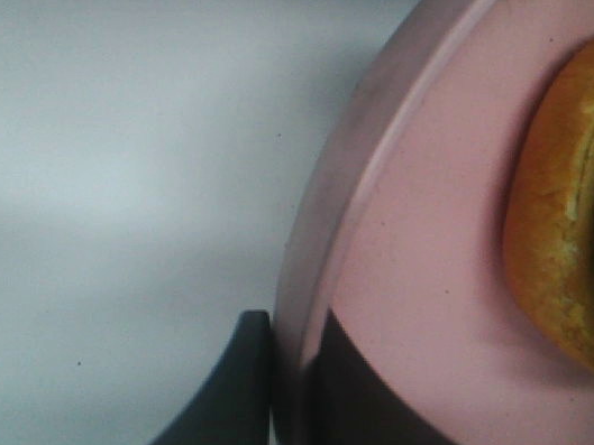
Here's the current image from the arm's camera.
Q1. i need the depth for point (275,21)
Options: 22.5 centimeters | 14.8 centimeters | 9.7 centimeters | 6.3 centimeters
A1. 22.5 centimeters

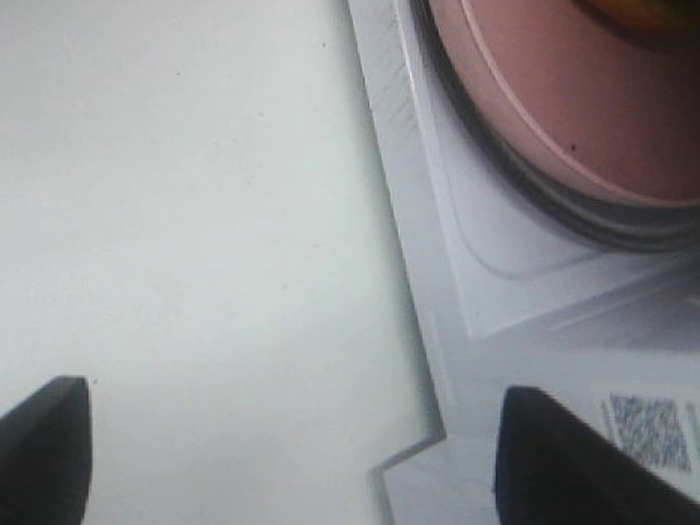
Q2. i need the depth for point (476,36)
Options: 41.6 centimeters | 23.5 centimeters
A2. 23.5 centimeters

